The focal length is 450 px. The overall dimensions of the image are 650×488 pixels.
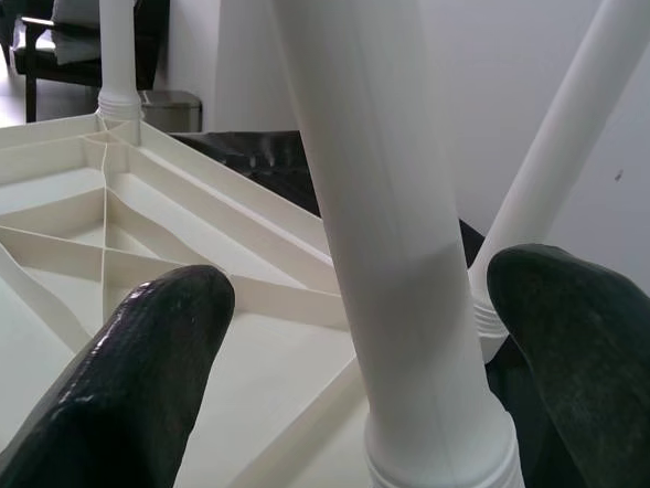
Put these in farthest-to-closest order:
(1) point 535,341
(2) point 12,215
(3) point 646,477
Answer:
(2) point 12,215, (1) point 535,341, (3) point 646,477

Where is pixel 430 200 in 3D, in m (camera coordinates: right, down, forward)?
(0.022, -0.009, 0.092)

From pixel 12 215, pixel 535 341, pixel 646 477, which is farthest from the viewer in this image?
pixel 12 215

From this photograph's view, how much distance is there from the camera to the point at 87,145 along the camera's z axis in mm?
452

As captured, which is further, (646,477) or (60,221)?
(60,221)

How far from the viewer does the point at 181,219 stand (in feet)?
1.232

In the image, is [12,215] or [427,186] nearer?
[427,186]

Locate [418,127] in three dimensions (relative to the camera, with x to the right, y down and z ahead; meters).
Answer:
(0.019, -0.023, 0.088)

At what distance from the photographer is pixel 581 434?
0.072 m

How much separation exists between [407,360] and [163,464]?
0.054 m

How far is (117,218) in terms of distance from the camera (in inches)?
14.17

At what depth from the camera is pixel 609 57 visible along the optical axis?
22.2 centimetres

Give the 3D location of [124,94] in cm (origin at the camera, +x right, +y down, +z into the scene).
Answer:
(-22.5, -16.8, 49.5)

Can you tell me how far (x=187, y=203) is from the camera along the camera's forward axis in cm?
39.5

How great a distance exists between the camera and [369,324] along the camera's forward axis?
0.330ft

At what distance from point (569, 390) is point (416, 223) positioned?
1.56 inches

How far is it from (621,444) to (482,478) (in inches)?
1.79

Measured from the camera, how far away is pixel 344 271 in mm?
99

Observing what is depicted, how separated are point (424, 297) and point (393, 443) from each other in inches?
1.56

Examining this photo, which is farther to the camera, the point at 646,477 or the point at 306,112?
the point at 306,112

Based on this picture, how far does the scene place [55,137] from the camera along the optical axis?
45.7 cm

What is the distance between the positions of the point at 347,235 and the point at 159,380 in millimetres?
47

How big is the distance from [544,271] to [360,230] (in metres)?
0.036
